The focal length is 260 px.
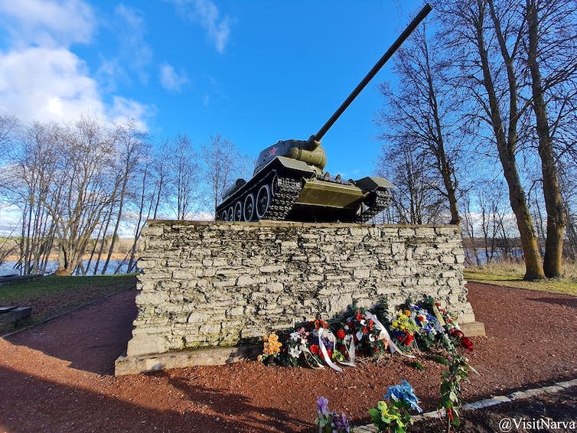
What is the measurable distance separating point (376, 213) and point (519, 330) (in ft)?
12.4

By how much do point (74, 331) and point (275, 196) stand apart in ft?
15.1

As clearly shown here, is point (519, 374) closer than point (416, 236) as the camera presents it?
Yes

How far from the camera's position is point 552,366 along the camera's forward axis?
3.42 meters

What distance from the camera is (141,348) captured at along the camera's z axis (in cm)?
338

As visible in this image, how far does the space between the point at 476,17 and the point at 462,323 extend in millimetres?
12491

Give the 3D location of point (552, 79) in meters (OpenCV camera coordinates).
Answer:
(7.59, -3.92, 7.52)

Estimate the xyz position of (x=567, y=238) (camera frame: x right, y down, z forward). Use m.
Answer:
(25.58, 2.00, 24.03)

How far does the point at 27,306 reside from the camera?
6453 millimetres

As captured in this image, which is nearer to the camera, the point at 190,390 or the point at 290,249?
the point at 190,390

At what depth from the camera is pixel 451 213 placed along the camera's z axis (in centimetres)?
1291

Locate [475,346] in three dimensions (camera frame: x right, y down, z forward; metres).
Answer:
(2.96, 2.05, 4.15)

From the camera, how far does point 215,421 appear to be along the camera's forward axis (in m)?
2.41

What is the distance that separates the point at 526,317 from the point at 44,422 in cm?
759

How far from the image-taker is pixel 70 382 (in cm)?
316

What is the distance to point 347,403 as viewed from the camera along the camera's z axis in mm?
2701

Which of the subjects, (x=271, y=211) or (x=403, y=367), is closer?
(x=403, y=367)

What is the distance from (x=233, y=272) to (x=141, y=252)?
1.23 metres

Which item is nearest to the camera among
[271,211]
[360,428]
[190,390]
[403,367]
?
[360,428]

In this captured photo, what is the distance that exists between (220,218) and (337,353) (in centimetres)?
859

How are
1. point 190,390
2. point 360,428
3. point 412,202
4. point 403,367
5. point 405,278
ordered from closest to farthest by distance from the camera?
point 360,428
point 190,390
point 403,367
point 405,278
point 412,202

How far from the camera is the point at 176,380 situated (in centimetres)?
311

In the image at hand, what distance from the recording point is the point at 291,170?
5547 mm
